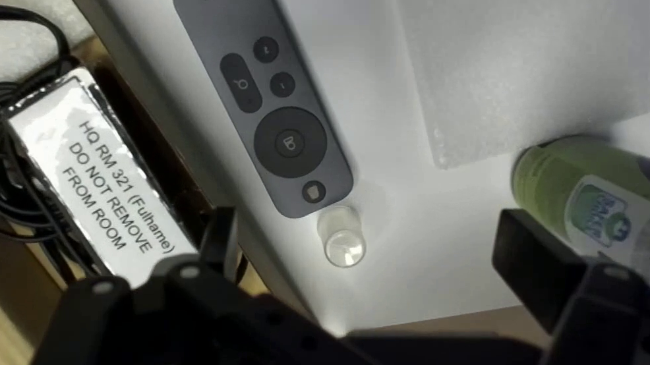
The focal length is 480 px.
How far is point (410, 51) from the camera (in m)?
0.248
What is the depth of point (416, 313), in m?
0.291
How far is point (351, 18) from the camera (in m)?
0.245
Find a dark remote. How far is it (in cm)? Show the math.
Location: (227, 8)
Edges: (224, 106), (305, 66)
Size in pixels = √((305 − 224)² + (106 − 66)²) = 90 px
True size ≈ 4.7 cm
Depth = focal length × true size / size in pixels = 480 × 4.7 / 90 = 25.1 cm
